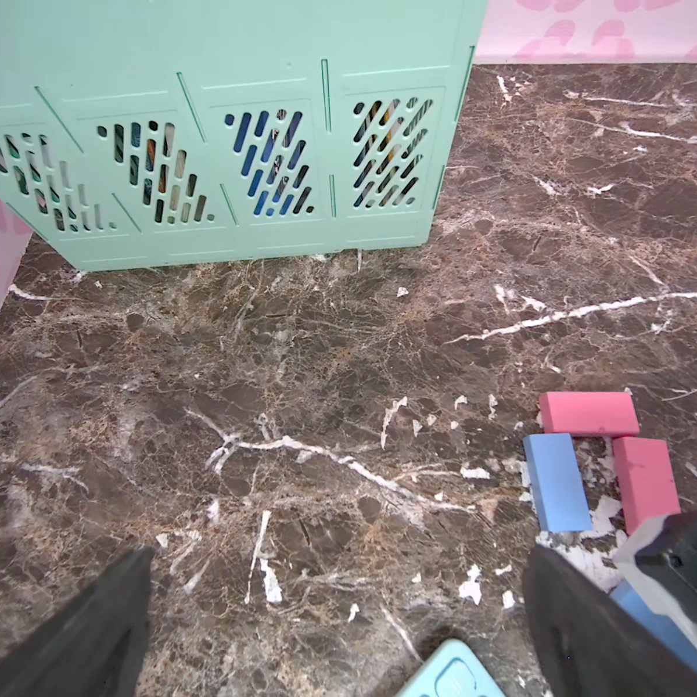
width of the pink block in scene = 3.0 centimetres
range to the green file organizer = 26.0 centimetres
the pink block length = 6.6 centimetres
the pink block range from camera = 28.3 centimetres
